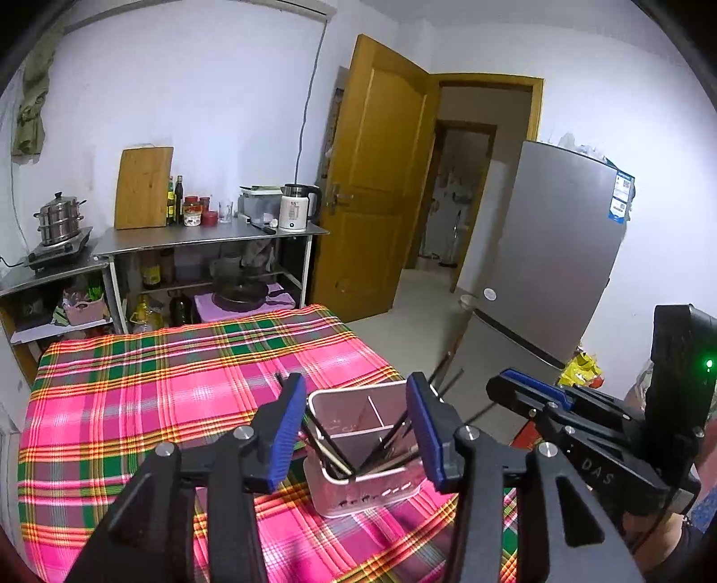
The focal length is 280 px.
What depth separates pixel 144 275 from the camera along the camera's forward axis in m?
1.141

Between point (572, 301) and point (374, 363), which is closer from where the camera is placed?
point (374, 363)

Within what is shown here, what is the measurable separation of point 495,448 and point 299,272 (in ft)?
5.166

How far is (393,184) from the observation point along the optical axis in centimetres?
168.7

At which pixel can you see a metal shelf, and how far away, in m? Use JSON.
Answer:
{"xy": [210, 239], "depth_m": 1.058}

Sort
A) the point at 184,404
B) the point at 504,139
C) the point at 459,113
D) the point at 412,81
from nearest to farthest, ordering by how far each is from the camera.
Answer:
the point at 184,404 < the point at 412,81 < the point at 504,139 < the point at 459,113

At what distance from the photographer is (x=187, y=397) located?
1.209ft

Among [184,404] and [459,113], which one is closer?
[184,404]

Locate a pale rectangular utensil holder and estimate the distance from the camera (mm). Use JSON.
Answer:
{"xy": [371, 493], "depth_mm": 260}

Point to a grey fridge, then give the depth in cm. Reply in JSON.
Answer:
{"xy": [551, 250], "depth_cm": 81.1}

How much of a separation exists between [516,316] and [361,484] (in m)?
0.989

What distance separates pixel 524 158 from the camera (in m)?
0.804

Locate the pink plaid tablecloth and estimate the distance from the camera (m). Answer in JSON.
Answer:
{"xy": [157, 381], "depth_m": 0.378}

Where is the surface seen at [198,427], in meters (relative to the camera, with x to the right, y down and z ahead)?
(-0.226, 0.172, 0.329)

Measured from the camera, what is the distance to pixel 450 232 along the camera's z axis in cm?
381.2

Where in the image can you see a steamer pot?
(58,220)

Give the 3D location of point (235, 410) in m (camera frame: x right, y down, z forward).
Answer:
(-0.184, 0.158, 0.379)

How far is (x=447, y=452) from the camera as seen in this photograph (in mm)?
72

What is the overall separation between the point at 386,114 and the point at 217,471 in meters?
1.800

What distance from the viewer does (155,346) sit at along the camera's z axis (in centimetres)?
44.9

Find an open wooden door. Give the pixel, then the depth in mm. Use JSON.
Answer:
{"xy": [371, 179], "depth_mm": 1556}

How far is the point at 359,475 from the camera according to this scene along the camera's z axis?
236mm

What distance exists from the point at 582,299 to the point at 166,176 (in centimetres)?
193.2
